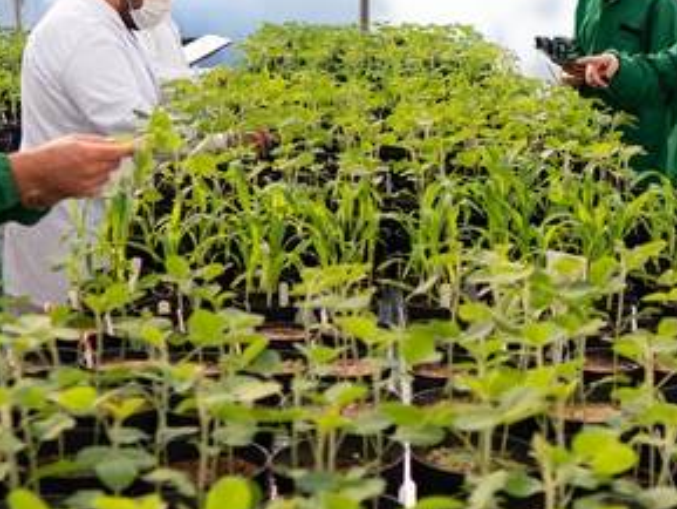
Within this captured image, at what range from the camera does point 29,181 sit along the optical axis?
2.50 m

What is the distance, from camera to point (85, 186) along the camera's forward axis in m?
2.52

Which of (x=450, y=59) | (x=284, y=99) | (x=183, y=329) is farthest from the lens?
(x=450, y=59)

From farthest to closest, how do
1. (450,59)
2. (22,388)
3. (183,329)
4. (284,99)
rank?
1. (450,59)
2. (284,99)
3. (183,329)
4. (22,388)

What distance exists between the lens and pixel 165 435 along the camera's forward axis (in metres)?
1.85

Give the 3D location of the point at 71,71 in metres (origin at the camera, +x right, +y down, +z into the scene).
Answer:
(-0.83, -0.57, 4.45)

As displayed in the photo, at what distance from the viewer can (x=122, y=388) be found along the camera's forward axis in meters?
2.12

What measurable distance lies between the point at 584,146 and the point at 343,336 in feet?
4.28

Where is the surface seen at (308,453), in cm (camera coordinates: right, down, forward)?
(-5, 30, 221)

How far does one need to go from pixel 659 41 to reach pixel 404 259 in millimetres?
2485

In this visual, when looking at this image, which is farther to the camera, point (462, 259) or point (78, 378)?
point (462, 259)

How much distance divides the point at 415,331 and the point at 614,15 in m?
4.01

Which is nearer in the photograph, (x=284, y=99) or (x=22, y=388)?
(x=22, y=388)

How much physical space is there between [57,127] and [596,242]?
7.36 ft

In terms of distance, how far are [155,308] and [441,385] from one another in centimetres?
73

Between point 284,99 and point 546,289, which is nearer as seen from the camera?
point 546,289

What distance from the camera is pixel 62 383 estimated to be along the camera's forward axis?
1916 millimetres

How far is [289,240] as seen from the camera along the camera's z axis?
11.1ft

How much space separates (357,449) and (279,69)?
513 cm

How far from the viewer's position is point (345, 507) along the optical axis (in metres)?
1.40

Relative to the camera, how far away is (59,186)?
2.51 meters

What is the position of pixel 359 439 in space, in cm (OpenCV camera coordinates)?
(3, 28, 221)

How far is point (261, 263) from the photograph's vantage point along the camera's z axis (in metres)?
3.06
